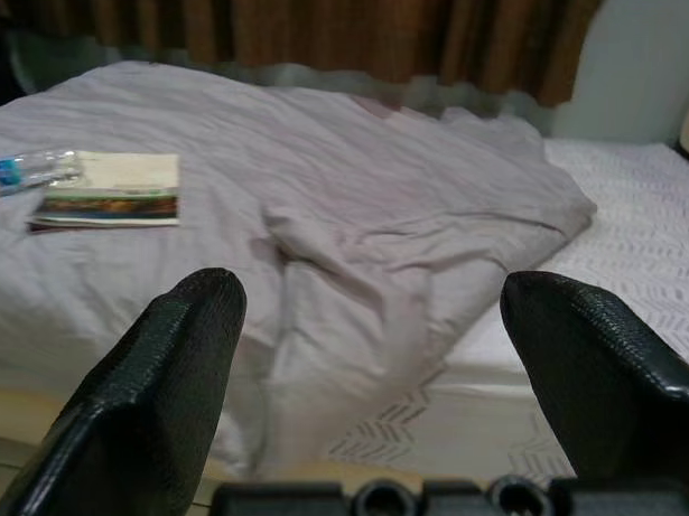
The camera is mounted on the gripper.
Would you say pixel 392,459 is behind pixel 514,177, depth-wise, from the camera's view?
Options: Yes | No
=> No
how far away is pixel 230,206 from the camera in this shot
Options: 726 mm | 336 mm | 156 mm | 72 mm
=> 726 mm
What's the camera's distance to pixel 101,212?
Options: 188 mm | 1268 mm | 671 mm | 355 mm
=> 671 mm
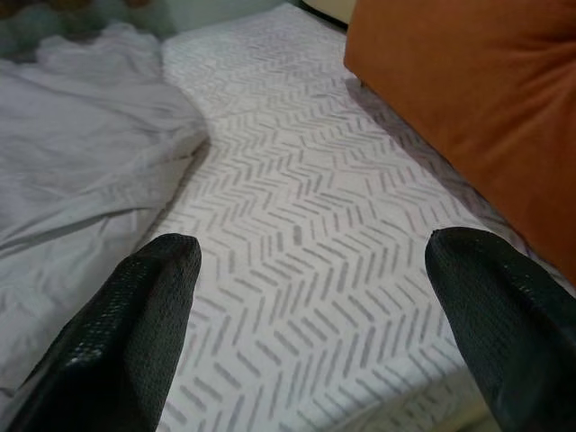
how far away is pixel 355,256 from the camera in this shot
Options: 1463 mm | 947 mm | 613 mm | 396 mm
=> 396 mm
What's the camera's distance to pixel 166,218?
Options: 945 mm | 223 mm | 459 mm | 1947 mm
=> 459 mm
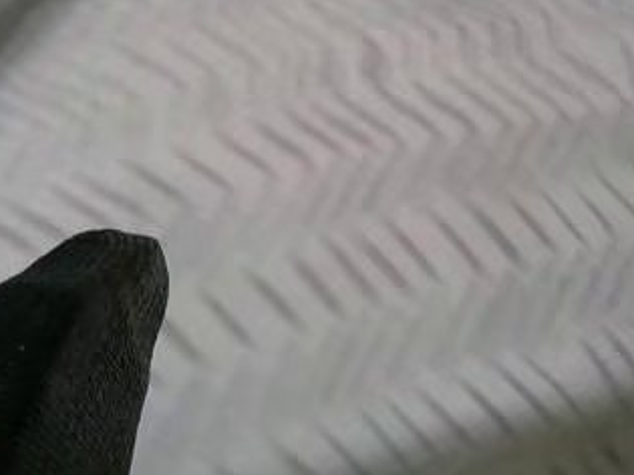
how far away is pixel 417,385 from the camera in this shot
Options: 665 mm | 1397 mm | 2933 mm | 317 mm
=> 317 mm
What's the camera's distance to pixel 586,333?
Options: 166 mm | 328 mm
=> 328 mm
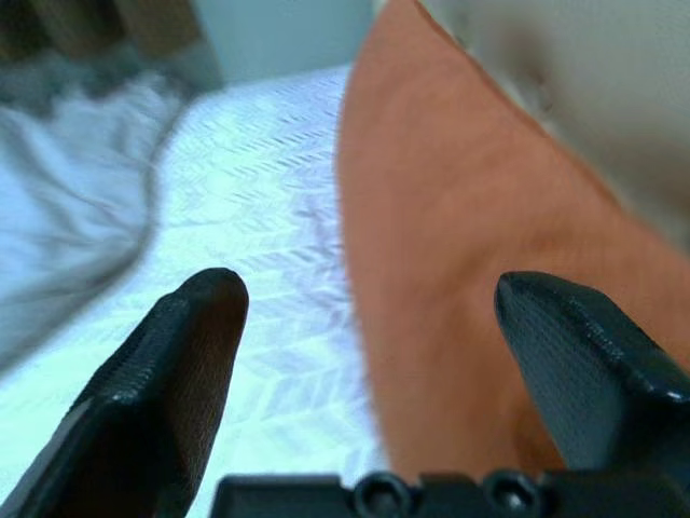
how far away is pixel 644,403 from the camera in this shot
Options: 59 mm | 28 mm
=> 59 mm
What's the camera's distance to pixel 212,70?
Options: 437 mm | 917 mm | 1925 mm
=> 917 mm
